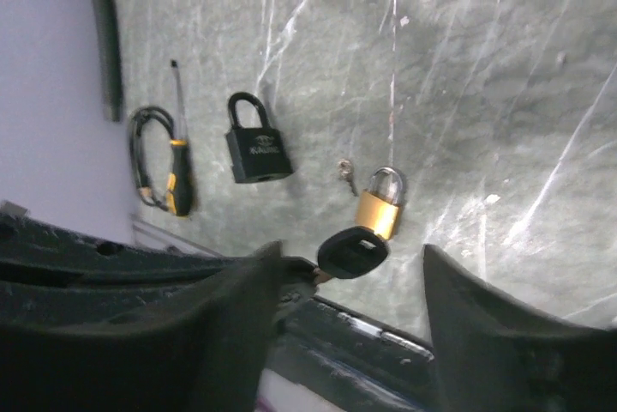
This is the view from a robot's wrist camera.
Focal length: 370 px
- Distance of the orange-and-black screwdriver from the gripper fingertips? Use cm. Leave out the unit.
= 41.1
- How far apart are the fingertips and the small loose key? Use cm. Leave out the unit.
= 18.7
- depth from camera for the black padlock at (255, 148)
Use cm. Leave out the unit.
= 34.2
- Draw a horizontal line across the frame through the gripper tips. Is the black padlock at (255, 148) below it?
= no
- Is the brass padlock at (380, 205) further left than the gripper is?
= no
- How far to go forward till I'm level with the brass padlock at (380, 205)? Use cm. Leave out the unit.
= 11.3
